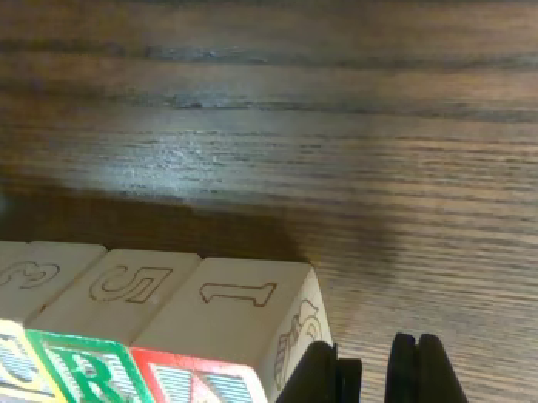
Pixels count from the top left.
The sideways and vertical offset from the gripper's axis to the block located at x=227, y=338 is 2 cm left and 0 cm up.
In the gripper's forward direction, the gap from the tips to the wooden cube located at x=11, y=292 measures 3 cm.
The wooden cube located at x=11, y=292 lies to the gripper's left.
